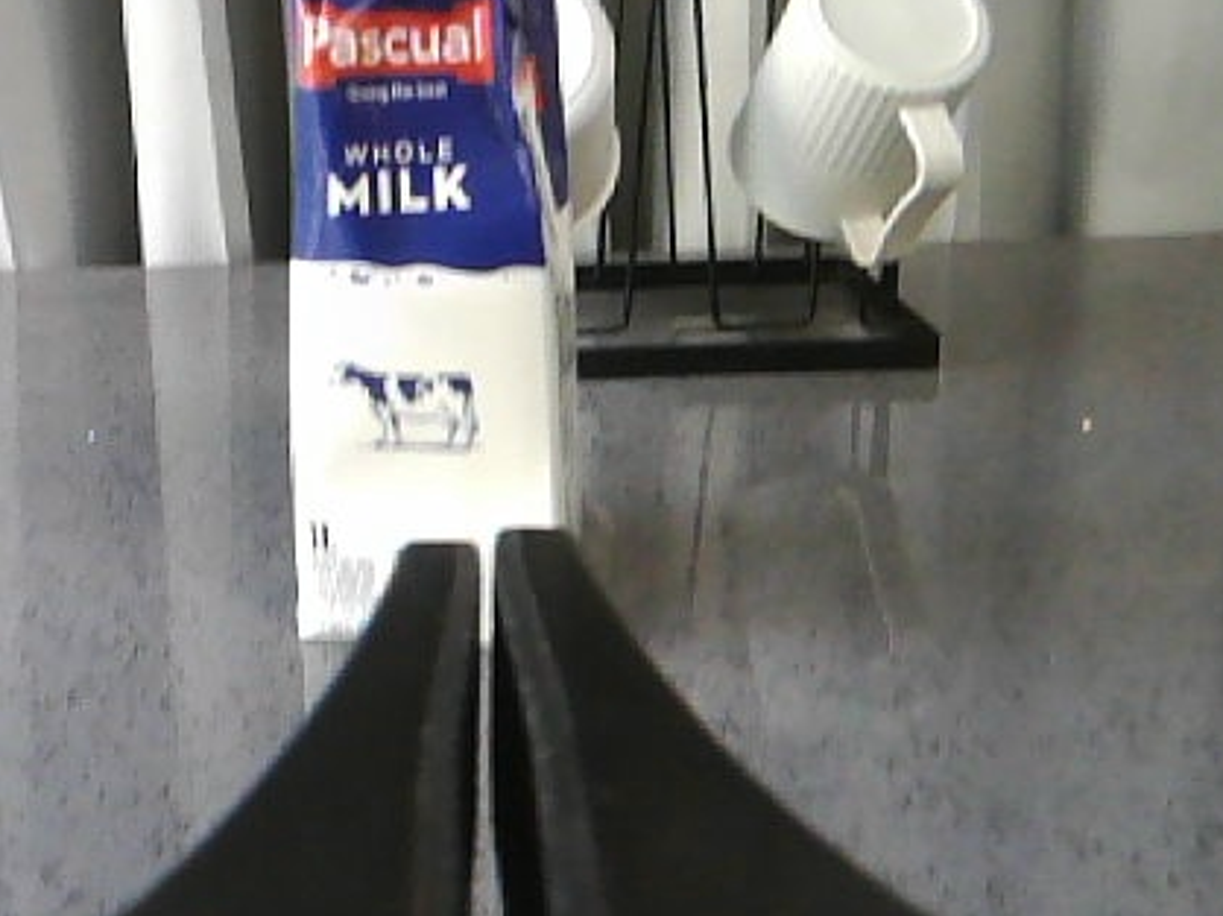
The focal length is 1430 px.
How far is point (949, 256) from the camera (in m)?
0.769
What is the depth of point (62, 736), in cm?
36.8
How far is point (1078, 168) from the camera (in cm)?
81.3
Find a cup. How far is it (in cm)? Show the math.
Pixel: (847, 144)
Opposite edges: (768, 50), (959, 139)
Span in the image = √((959 − 768)² + (139 − 50)²) = 211 px
Real span ≈ 8.4 cm
Distance from the camera = focal length × real span / span in the image = 1430 × 8.4 / 211 = 56.9 cm
